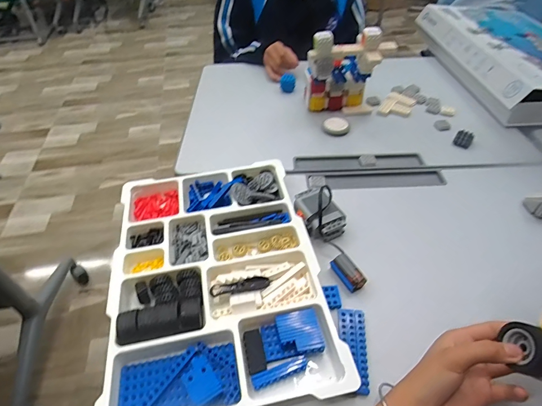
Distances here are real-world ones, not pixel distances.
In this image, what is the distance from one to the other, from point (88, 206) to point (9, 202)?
343 mm

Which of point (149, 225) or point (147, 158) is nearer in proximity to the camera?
point (149, 225)

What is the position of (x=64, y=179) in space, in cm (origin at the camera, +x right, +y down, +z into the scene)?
(-94.3, -10.9, 156.3)

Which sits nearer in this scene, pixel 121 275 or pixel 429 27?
pixel 121 275

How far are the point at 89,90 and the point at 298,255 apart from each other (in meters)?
2.149

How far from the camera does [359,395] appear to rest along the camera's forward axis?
1.212ft

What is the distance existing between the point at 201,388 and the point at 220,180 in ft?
1.057

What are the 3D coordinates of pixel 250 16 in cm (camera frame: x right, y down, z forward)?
(-6.1, -55.4, 101.6)

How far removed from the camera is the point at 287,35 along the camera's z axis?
1042 mm

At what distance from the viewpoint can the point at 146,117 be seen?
6.082ft

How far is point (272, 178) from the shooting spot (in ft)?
1.888

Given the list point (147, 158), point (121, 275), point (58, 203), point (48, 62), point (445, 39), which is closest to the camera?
point (121, 275)

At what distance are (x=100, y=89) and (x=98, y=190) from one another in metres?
0.983

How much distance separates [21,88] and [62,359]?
73.55 inches

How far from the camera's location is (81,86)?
2.121 m

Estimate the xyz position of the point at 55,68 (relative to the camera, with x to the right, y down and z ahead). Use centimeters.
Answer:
(-144.8, -90.7, 230.0)

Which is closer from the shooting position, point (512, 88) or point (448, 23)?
point (512, 88)

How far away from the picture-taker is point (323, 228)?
1.649 ft

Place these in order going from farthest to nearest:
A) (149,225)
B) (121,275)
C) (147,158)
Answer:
(147,158) > (149,225) > (121,275)

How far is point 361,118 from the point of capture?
2.438ft

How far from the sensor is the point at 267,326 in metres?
0.417

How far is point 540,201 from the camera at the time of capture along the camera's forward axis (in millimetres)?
523

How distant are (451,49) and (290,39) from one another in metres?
0.449
